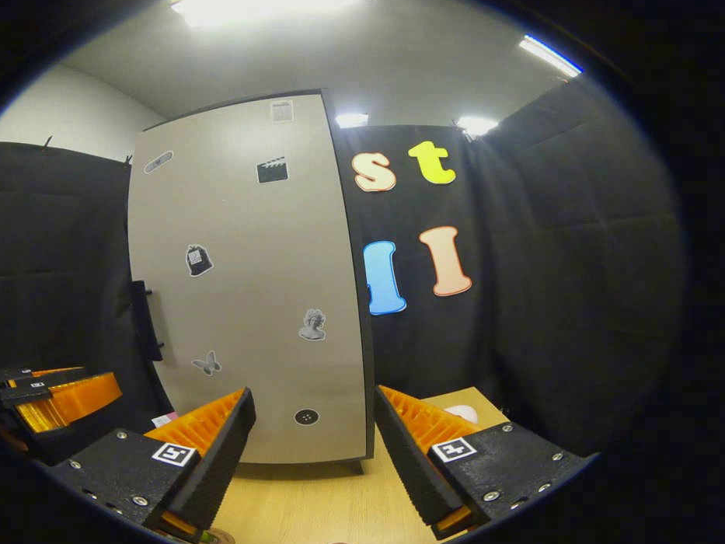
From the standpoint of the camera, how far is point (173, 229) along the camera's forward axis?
293 millimetres

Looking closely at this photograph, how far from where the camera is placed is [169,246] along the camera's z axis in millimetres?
293

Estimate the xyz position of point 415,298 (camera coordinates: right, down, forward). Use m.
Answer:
(0.208, 0.115, 0.947)

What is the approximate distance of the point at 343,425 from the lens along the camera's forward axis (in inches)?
13.96

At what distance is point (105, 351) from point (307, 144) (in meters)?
1.087

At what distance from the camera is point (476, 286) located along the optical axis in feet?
3.120

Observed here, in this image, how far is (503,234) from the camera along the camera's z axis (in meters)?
0.927

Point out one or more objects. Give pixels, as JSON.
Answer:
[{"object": "handle", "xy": [145, 321]}]

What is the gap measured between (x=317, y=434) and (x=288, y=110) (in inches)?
25.25

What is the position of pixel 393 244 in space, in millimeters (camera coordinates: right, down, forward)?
(127, -124, 988)

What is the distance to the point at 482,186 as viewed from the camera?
3.329 feet

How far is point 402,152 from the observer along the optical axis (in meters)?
1.096

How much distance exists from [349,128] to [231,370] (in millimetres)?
1336

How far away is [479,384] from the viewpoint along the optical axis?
897 millimetres

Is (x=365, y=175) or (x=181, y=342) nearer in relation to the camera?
(x=181, y=342)

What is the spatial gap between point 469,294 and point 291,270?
0.823 metres

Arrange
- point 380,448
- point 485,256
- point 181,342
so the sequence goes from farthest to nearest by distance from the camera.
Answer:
point 485,256
point 380,448
point 181,342

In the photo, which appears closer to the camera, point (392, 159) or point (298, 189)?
point (298, 189)
